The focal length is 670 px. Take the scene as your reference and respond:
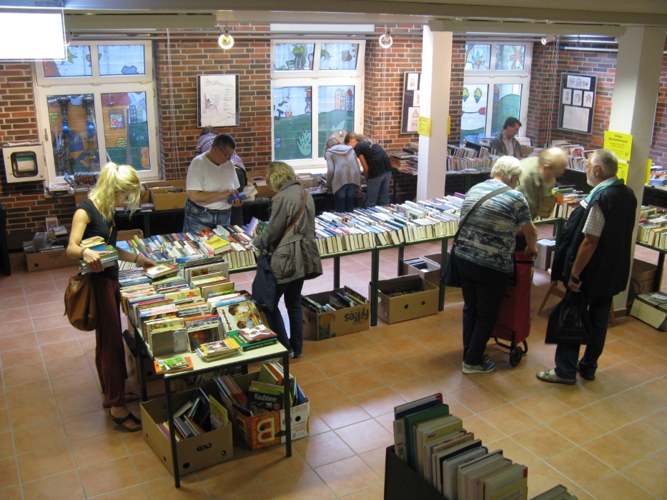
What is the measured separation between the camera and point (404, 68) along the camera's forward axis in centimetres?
981

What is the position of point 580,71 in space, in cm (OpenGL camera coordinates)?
(386, 280, -1045)

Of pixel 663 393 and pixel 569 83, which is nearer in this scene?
pixel 663 393

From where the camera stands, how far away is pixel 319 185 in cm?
930

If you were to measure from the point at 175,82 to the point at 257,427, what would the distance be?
560cm

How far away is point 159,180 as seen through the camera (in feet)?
29.9

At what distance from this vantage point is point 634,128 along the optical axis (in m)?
5.88

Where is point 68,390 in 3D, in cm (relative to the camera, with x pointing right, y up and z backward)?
(-202, -107, -511)

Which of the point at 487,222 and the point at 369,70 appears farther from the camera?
the point at 369,70

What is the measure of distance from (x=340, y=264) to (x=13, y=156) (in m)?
4.05

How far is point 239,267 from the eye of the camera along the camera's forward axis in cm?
558

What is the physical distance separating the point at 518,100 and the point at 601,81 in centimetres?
150

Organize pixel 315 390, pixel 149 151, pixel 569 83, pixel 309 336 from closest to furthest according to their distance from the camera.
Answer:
pixel 315 390, pixel 309 336, pixel 149 151, pixel 569 83

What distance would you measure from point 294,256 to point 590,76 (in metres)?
7.26

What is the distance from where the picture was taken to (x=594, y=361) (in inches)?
206

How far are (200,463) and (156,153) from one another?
5.80 meters

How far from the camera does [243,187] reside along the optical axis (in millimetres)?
7871

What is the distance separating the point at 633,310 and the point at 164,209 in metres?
5.33

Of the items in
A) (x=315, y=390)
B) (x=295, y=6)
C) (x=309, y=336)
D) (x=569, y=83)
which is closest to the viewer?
(x=295, y=6)

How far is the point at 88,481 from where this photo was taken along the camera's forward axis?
406 centimetres

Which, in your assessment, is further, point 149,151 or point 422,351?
point 149,151

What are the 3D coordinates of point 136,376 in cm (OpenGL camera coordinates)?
(-155, -99, -526)

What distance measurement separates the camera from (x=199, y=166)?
20.6 feet
